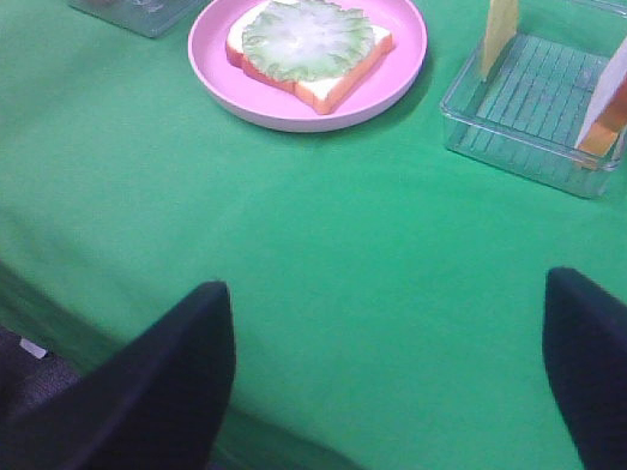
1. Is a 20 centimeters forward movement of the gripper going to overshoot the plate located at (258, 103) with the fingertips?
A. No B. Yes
A.
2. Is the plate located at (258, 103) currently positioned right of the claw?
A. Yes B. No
B.
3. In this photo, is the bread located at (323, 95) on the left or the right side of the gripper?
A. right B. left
B.
